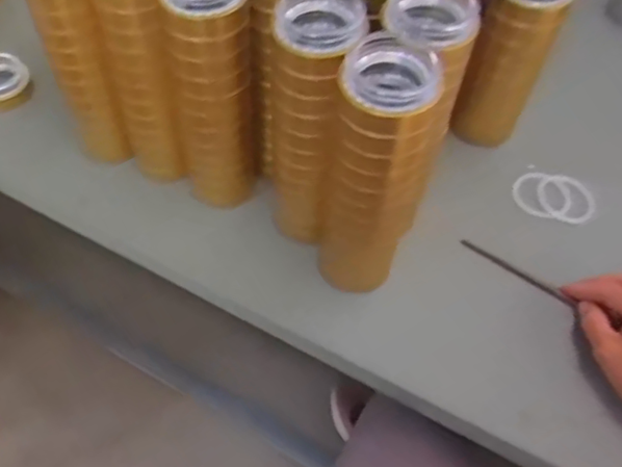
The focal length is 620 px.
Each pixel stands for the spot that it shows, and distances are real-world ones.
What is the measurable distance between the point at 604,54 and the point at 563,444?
0.752 m

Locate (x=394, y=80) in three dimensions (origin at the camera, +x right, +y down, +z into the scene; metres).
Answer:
(0.058, -0.108, 0.449)

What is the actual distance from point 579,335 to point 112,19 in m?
0.490

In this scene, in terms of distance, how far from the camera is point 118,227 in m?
0.613

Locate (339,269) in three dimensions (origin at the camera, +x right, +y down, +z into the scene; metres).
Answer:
(0.025, 0.034, 0.572)

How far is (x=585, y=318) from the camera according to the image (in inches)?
22.55

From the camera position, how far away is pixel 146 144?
0.613 m

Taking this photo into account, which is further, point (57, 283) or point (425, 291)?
point (57, 283)

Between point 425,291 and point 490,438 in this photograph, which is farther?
point 425,291

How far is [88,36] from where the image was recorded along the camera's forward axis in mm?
535

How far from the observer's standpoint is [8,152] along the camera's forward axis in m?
0.677

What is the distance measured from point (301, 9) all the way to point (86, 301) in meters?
0.812

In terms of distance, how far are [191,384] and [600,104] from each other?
2.931 feet

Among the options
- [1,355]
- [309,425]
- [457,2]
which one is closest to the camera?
[457,2]

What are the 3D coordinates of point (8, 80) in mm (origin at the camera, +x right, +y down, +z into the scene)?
(-358, -181, 702)

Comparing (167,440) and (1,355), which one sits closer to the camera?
(167,440)

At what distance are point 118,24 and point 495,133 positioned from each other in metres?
0.429

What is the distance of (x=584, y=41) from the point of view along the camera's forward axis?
1.060 metres

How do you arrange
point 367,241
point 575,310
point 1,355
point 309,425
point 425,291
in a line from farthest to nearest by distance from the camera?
point 1,355 → point 309,425 → point 425,291 → point 575,310 → point 367,241

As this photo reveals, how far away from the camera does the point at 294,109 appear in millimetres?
477

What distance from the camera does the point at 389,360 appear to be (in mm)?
700

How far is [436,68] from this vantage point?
415 millimetres

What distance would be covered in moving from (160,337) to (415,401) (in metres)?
0.626
